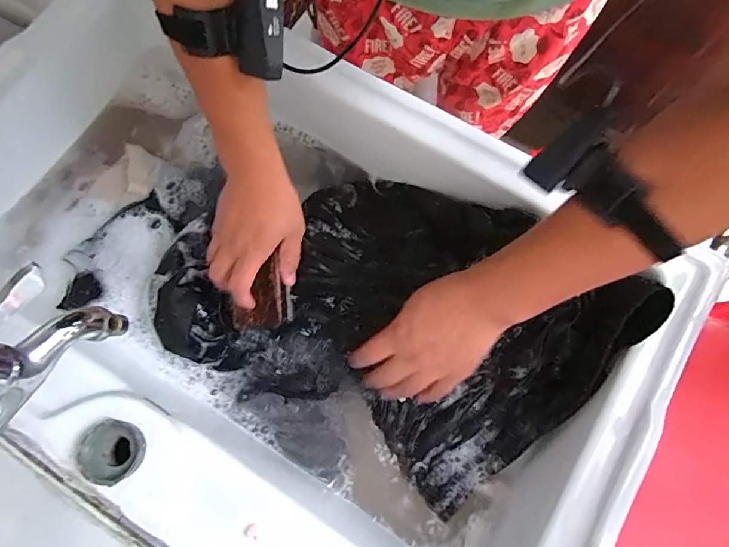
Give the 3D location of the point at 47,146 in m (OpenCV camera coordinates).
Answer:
(-0.409, -0.165, 0.585)

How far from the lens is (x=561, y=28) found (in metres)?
0.543

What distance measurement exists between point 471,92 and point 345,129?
21.1cm

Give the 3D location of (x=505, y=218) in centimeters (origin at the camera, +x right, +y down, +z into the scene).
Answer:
(15.1, -5.9, 48.6)

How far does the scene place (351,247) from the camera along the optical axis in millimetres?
559

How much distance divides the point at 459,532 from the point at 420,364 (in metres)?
0.213

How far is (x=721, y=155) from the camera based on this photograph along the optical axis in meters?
0.263

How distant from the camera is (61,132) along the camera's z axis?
0.592 meters

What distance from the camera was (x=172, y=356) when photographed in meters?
0.524

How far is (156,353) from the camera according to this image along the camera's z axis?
0.524 metres

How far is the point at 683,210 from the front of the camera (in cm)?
28.3

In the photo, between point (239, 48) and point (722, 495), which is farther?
point (722, 495)

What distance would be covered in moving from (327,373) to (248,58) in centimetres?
33.2

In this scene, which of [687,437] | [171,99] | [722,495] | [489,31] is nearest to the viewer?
[722,495]

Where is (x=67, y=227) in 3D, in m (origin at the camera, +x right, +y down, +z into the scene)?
(-0.373, -0.058, 0.569)

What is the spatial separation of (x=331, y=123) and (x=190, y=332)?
0.311 metres

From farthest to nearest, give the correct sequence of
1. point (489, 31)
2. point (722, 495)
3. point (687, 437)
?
point (489, 31), point (687, 437), point (722, 495)

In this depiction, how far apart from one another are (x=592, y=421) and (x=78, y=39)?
729 mm

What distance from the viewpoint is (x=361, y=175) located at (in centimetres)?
58.8

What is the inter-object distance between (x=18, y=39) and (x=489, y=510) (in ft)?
2.447

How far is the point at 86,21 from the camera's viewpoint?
564 mm

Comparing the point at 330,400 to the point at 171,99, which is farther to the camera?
the point at 171,99

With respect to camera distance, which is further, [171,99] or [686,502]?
[171,99]
